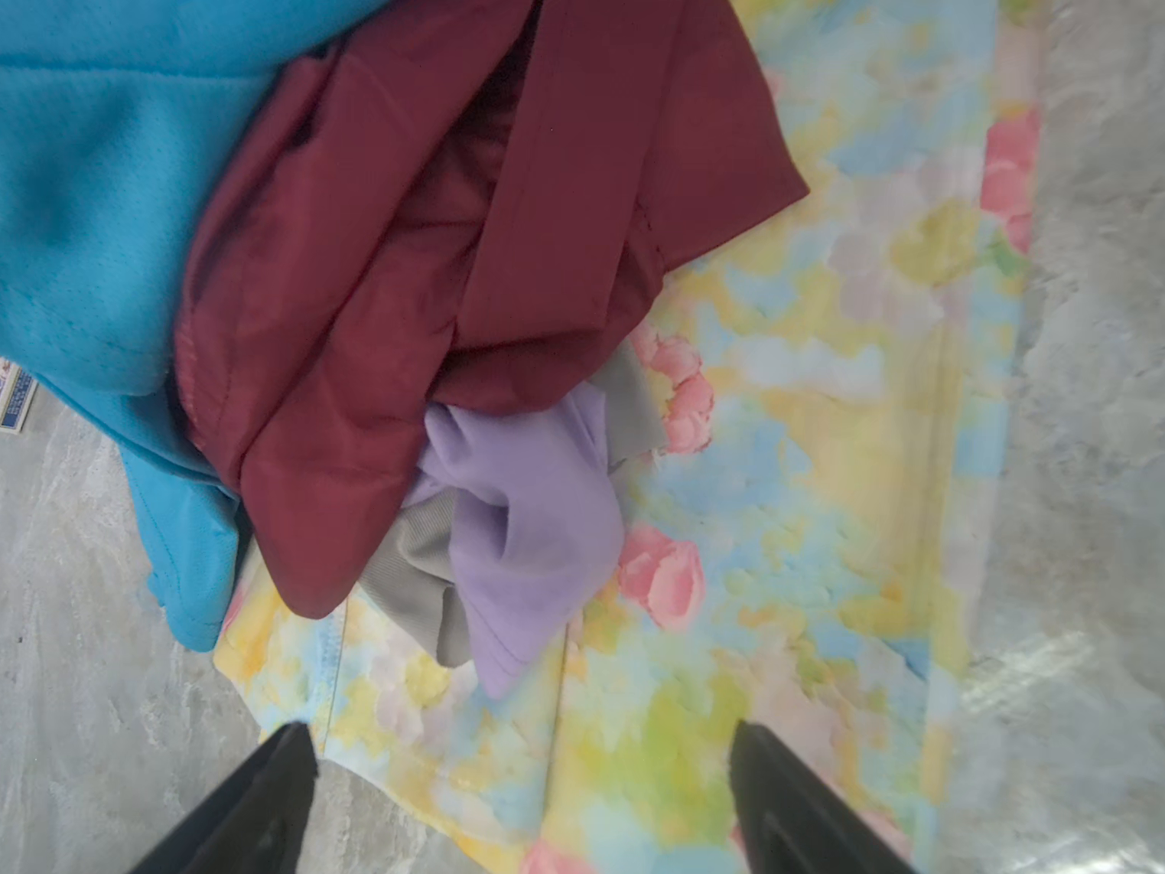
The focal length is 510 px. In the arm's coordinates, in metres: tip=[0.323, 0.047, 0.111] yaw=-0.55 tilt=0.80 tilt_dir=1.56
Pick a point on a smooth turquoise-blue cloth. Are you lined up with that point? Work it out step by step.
Smooth turquoise-blue cloth: pixel (33, 132)
Going straight down, the gripper lands at: (639, 668)
Gap right in the picture: about -0.056 m
Gap up in the picture: about 0.097 m
Picture right, in the arm's axes = (cos(yaw), sin(yaw)) = (cos(-0.55), sin(-0.55)) = (0.853, -0.523)
Picture up, in the arm's axes = (-sin(yaw), cos(yaw)) = (0.523, 0.853)
Move = gap right * picture right + gap up * picture up = -0.056 * (0.853, -0.523) + 0.097 * (0.523, 0.853) = (0.003, 0.112) m
New position = tip + move = (0.323, 0.047) + (0.003, 0.112) = (0.326, 0.159) m
Length of the move = sqrt(0.003^2 + 0.112^2) = 0.112 m
Lined up (within 0.02 m)? 0.112 >= 0.02, so no
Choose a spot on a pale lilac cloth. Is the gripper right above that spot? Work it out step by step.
Pale lilac cloth: pixel (538, 514)
Going straight down, the gripper lands at: (639, 668)
Gap right in the picture: about -0.006 m
Gap up in the picture: about 0.043 m
Picture right, in the arm's axes = (cos(yaw), sin(yaw)) = (cos(-0.55), sin(-0.55)) = (0.853, -0.523)
Picture up, in the arm's axes = (-sin(yaw), cos(yaw)) = (0.523, 0.853)
Move = gap right * picture right + gap up * picture up = -0.006 * (0.853, -0.523) + 0.043 * (0.523, 0.853) = (0.017, 0.040) m
New position = tip + move = (0.323, 0.047) + (0.017, 0.040) = (0.340, 0.087) m
Length of the move = sqrt(0.017^2 + 0.040^2) = 0.043 m
Lined up (within 0.02 m)? 0.043 >= 0.02, so no
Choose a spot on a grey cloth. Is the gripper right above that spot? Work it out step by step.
Grey cloth: pixel (405, 582)
Going straight down, the gripper lands at: (639, 668)
Gap right in the picture: about -0.088 m
Gap up in the picture: about 0.027 m
Picture right, in the arm's axes = (cos(yaw), sin(yaw)) = (cos(-0.55), sin(-0.55)) = (0.853, -0.523)
Picture up, in the arm's axes = (-sin(yaw), cos(yaw)) = (0.523, 0.853)
Move = gap right * picture right + gap up * picture up = -0.088 * (0.853, -0.523) + 0.027 * (0.523, 0.853) = (-0.061, 0.069) m
New position = tip + move = (0.323, 0.047) + (-0.061, 0.069) = (0.262, 0.116) m
Length of the move = sqrt((-0.061)^2 + 0.069^2) = 0.092 m
Lined up (within 0.02 m)? 0.092 >= 0.02, so no
